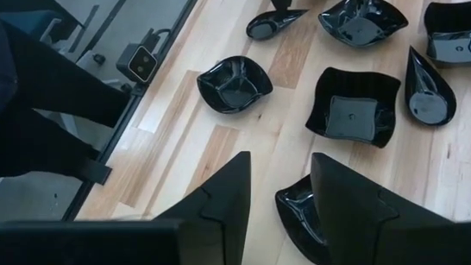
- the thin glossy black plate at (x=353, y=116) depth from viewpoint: 329 mm
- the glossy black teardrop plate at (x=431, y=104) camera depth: 311 mm
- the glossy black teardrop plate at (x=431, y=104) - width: 47 mm
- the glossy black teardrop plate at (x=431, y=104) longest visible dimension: 73 mm
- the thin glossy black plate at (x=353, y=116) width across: 88 mm
